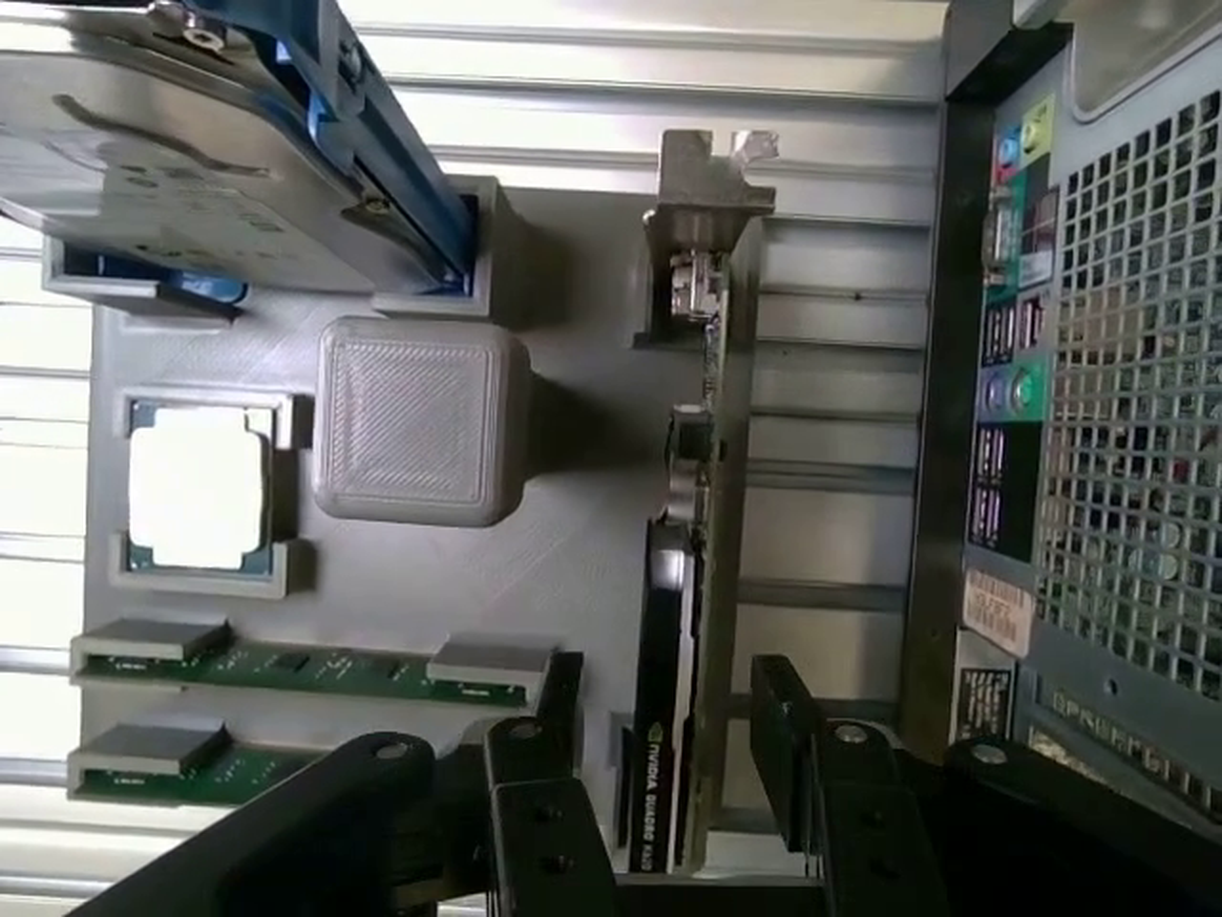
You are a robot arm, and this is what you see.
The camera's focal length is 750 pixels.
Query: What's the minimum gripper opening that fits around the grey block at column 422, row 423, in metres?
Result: 0.030 metres
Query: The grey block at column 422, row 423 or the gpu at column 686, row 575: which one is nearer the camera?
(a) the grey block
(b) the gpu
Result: a
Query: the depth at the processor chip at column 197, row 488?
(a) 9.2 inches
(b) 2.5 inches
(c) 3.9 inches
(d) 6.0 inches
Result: a
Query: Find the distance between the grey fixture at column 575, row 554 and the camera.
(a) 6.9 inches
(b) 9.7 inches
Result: b
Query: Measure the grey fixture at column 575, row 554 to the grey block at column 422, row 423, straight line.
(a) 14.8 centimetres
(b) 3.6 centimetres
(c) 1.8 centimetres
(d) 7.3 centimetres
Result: a
